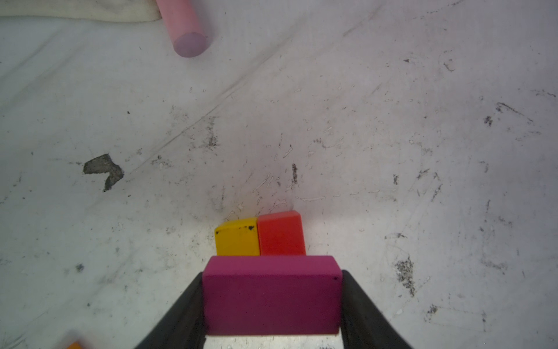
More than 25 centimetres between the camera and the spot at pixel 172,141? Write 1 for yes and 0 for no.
0

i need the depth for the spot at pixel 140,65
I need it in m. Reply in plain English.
Measured from the camera, the spot at pixel 140,65 is 0.165 metres away.

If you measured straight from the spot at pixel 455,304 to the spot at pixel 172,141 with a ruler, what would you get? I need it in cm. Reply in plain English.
From the spot at pixel 455,304 to the spot at pixel 172,141 it is 26.0 centimetres.

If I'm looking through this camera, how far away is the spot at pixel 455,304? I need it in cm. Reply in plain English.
The distance from the camera to the spot at pixel 455,304 is 15.7 centimetres.

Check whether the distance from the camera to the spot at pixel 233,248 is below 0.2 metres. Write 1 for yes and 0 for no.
1

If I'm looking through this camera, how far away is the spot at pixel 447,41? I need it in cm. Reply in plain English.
The estimated depth of the spot at pixel 447,41 from the camera is 17.3 centimetres.

